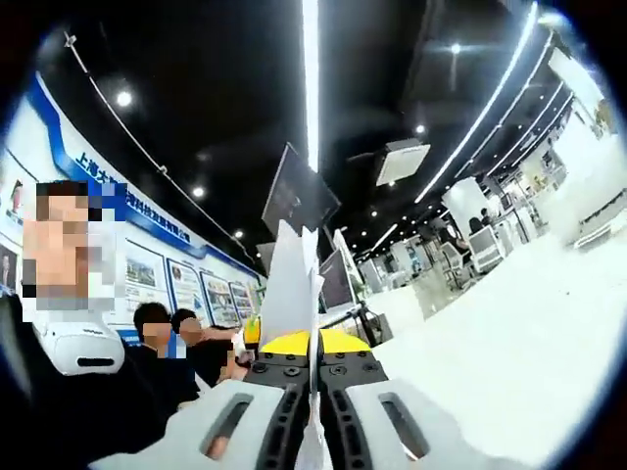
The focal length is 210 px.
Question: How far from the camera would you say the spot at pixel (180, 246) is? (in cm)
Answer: 221.3 cm

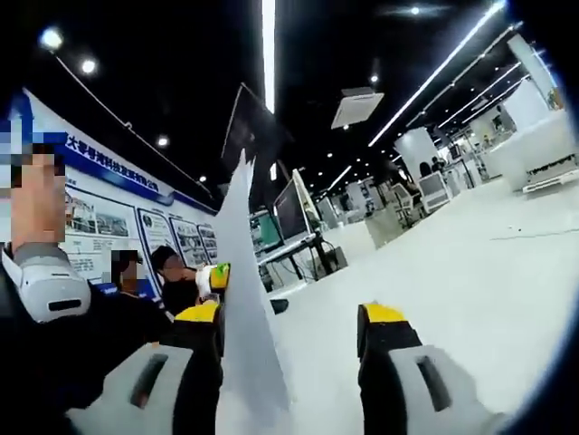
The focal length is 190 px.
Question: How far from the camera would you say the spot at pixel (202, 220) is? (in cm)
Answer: 388.1 cm

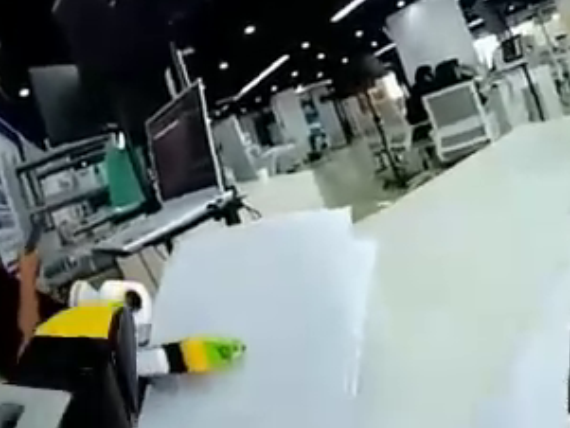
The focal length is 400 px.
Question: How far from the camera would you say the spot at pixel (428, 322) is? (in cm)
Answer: 35.2 cm

